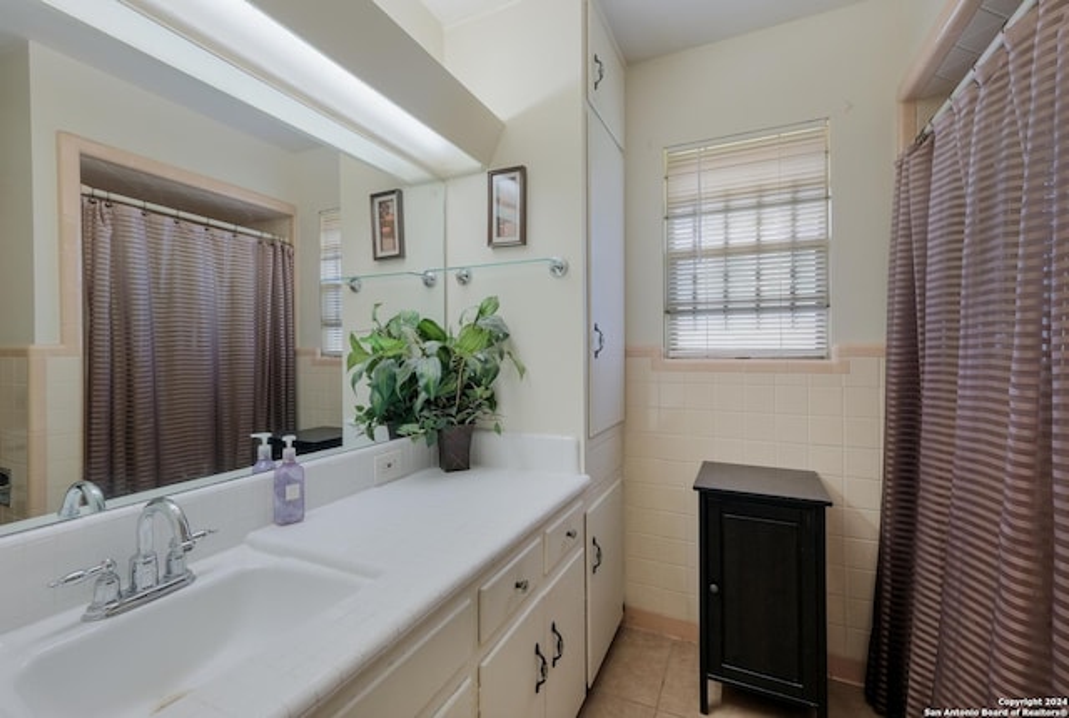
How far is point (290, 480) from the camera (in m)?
1.204
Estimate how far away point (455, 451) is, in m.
1.708
